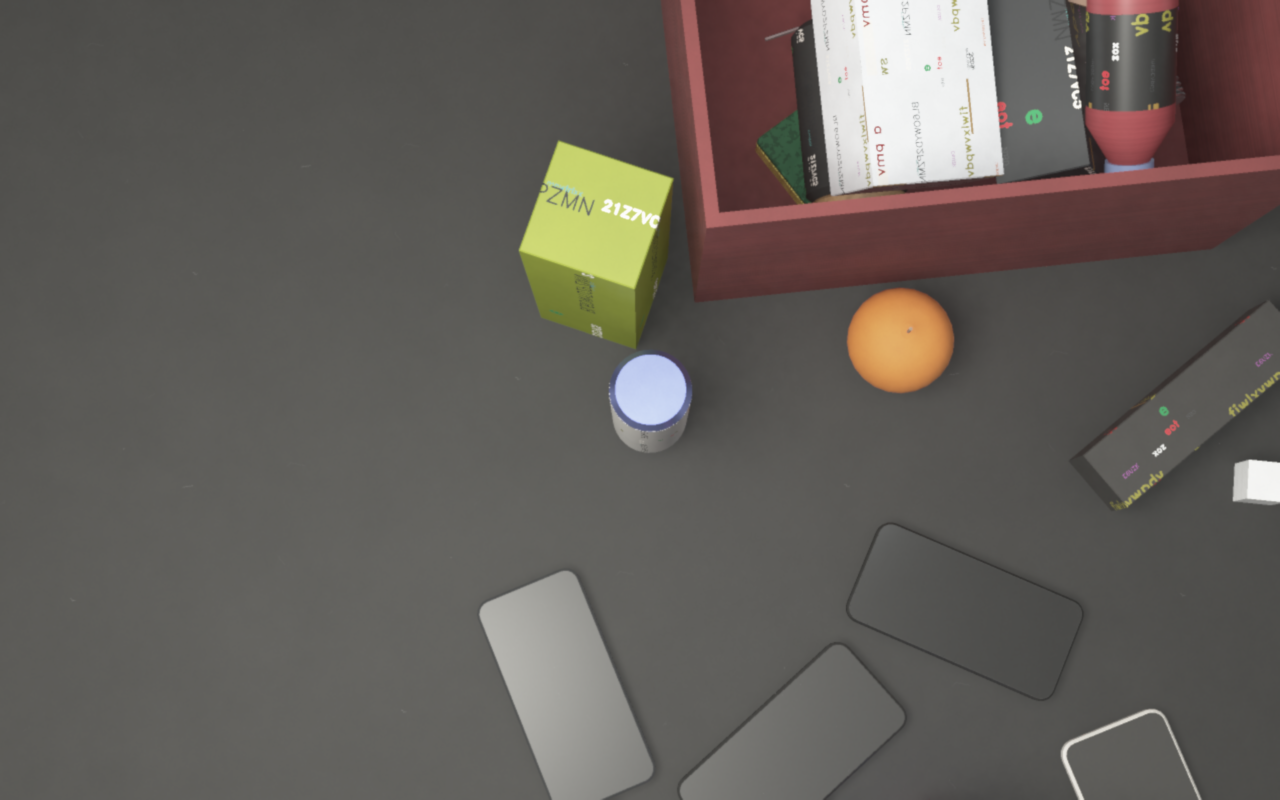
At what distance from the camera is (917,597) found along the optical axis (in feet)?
3.656

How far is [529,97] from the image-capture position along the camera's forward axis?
1174 millimetres

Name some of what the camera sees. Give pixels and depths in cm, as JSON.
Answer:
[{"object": "can", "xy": [650, 400], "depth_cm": 100.7}, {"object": "bottle", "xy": [1130, 78], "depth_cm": 96.3}]

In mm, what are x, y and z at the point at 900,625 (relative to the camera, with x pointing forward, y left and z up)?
(1112, -183, -158)

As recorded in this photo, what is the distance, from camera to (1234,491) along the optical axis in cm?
113.0

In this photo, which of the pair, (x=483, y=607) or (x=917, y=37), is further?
(x=483, y=607)

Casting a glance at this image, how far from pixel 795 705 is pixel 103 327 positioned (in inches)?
22.27

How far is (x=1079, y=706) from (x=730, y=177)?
0.451 meters

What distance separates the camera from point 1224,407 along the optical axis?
43.33 inches

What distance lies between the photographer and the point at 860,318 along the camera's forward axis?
3.605ft

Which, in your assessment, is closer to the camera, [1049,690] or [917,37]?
[917,37]

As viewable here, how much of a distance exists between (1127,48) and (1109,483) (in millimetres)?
304

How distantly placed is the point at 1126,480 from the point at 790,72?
38.1 centimetres

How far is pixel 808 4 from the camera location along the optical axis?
1181 millimetres

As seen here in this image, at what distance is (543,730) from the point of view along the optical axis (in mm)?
1102

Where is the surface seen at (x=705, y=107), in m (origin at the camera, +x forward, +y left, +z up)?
(0.945, -0.039, 0.174)

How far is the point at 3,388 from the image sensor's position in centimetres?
114.4
